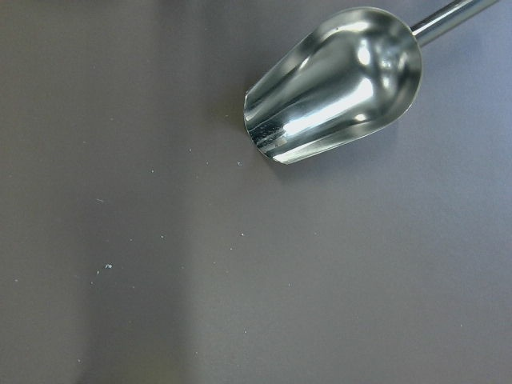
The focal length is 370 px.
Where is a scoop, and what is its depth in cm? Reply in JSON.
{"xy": [336, 80], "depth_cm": 30.3}
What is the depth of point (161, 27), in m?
0.321
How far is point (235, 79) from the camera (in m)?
0.325
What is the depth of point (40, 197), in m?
0.316
